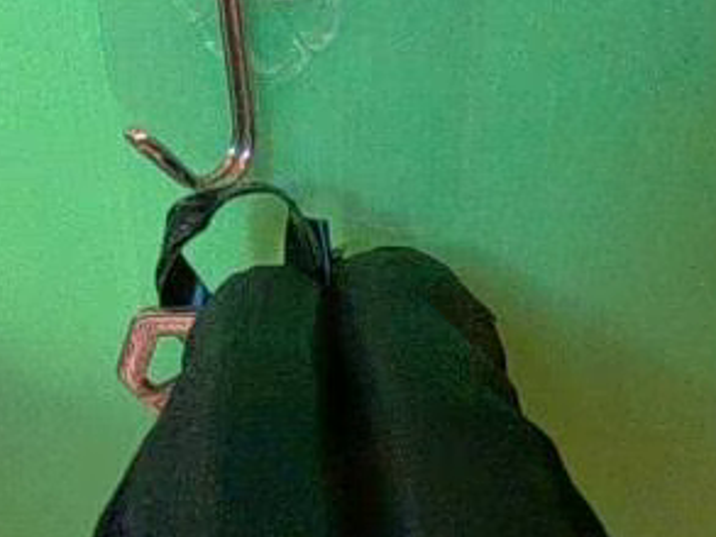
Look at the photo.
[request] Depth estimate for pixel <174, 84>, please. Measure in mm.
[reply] 118
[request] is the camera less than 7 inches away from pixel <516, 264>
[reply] yep
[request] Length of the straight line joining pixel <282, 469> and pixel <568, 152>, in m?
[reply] 0.041
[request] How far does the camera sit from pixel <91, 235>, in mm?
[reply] 144
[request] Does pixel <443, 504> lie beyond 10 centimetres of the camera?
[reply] nope
